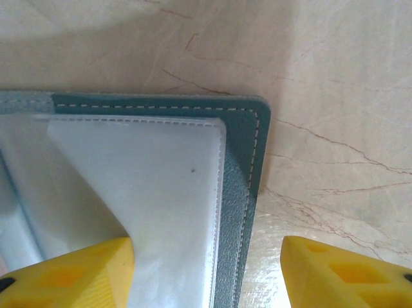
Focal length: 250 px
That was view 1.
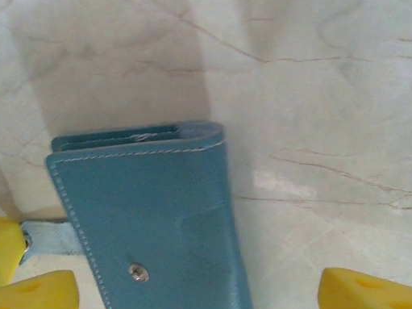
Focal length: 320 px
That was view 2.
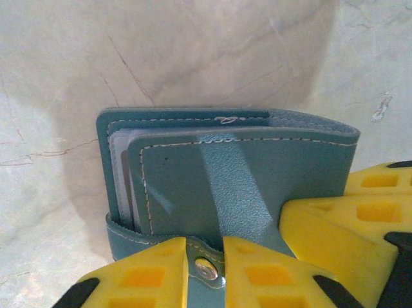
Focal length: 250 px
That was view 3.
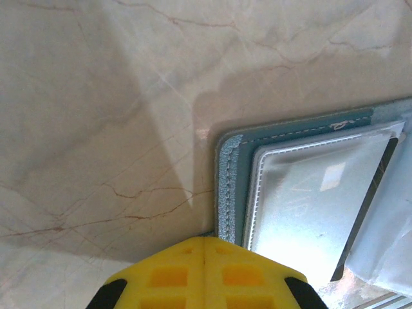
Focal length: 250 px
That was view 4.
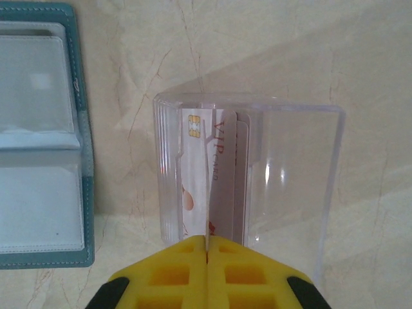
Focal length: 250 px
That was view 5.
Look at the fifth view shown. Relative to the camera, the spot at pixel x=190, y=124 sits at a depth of 4.4 inches.
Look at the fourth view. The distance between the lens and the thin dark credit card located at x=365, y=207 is 4.4 inches.
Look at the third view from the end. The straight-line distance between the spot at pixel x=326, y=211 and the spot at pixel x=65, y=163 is 3.4 inches.
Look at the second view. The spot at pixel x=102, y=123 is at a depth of 4.9 inches.
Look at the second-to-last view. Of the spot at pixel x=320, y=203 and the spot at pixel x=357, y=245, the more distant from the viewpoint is the spot at pixel x=357, y=245.
